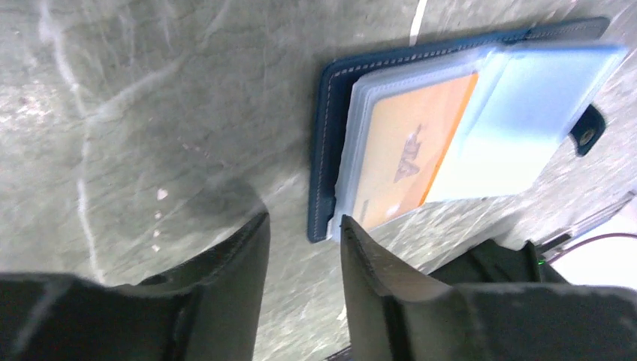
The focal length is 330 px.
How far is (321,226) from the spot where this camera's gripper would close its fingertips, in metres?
0.022

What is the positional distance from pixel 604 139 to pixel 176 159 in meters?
0.377

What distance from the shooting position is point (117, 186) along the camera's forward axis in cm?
10.5

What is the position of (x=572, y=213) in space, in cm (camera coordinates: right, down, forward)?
(36.8, 4.4, 46.4)

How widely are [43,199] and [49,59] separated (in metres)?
0.045

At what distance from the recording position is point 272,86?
107 mm

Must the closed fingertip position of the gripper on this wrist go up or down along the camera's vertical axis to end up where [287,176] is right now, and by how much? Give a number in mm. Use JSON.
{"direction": "up", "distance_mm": 20}

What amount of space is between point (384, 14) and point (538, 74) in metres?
0.085

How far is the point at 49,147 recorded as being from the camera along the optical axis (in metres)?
0.088

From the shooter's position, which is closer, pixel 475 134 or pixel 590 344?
pixel 590 344

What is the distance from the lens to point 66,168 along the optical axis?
0.309ft

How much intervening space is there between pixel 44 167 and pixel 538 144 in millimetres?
216

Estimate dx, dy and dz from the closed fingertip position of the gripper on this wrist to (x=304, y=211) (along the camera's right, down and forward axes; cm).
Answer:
(0.0, -0.3, 1.3)

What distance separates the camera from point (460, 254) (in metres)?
0.340

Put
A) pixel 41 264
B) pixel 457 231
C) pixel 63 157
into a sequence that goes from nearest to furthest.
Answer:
pixel 63 157, pixel 41 264, pixel 457 231

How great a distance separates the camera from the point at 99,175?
100 millimetres

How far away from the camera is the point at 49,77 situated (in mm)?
78

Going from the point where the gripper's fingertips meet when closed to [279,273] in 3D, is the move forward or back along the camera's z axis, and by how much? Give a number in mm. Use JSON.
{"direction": "forward", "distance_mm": 43}

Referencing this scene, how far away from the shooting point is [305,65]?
107mm

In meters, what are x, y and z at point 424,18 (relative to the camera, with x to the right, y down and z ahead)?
(0.039, -0.059, 0.116)

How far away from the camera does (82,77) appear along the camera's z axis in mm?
80

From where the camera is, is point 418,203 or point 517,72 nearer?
point 517,72

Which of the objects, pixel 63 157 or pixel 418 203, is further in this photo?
pixel 418 203

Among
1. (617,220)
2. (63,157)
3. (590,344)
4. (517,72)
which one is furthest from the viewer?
(617,220)

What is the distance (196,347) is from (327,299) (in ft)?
0.675

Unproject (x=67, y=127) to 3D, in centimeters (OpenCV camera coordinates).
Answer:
(-6.7, -1.5, 8.7)

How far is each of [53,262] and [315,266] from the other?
0.440ft
